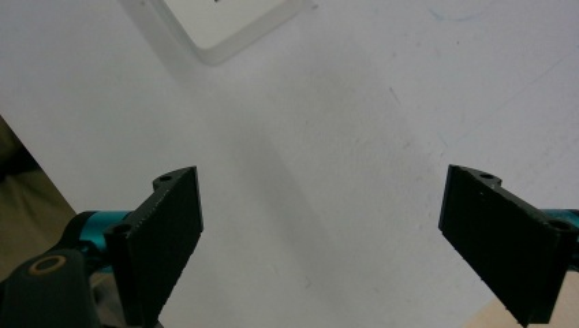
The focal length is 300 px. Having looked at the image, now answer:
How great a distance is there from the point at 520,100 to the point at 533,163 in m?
0.053

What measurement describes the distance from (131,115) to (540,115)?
0.320 m

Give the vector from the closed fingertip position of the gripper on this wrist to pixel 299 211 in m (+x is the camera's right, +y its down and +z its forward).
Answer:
(-0.001, 0.029, 0.108)

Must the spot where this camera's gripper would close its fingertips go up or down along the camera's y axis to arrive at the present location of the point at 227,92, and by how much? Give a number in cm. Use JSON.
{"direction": "up", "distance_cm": 5.8}

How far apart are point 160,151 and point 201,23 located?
90mm

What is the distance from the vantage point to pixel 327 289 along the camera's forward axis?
22.2 centimetres

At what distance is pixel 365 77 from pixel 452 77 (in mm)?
72

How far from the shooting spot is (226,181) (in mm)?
215

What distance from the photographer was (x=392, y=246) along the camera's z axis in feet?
0.748

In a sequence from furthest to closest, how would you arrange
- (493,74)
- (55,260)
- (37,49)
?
(493,74)
(37,49)
(55,260)

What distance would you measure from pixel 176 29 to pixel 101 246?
0.188 metres

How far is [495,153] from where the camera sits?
238 millimetres

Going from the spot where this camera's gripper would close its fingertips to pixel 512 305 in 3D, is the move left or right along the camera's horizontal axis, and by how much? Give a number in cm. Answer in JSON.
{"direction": "right", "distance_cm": 4.6}

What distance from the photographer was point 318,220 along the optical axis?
222 millimetres

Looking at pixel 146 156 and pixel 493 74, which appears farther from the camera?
pixel 493 74

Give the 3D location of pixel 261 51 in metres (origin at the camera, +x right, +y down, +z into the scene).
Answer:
(-0.020, -0.083, 0.219)

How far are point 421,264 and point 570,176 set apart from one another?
0.148 meters

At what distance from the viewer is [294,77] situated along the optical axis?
22.1 cm

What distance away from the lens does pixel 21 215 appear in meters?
0.314

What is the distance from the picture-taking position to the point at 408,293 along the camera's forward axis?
0.229 meters

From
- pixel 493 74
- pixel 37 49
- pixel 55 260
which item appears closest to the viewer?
pixel 55 260

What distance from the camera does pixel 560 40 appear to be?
9.67 inches

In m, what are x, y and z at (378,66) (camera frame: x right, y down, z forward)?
(0.069, -0.075, 0.228)

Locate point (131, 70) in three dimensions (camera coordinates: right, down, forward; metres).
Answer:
(-0.111, -0.066, 0.209)

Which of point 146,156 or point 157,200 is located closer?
point 157,200

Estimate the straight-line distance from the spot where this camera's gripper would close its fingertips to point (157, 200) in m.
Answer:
0.056
